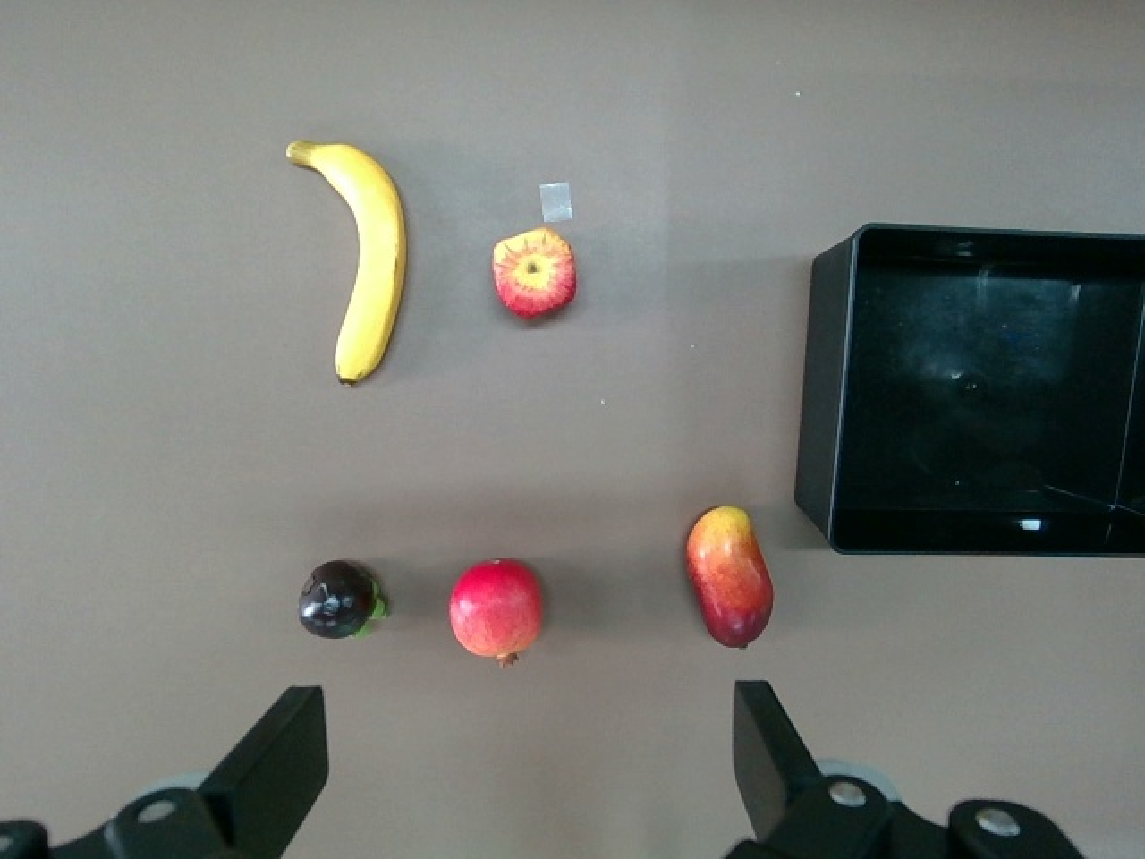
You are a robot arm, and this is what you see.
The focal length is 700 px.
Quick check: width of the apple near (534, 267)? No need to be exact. 6 cm
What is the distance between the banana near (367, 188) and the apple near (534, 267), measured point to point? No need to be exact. 14 cm
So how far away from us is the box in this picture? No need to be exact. 60 cm
